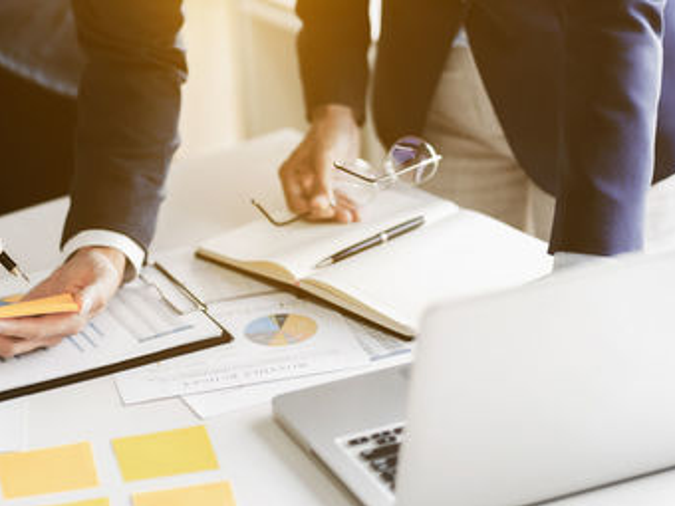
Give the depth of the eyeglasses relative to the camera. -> 136.8 cm
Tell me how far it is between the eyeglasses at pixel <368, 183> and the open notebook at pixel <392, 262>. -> 12.2 cm
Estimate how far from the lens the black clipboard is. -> 115.4 cm
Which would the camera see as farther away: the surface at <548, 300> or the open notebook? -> the open notebook
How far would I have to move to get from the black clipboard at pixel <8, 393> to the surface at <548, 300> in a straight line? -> 40.7 cm
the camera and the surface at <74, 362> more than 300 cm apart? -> no
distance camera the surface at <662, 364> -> 97.4 cm
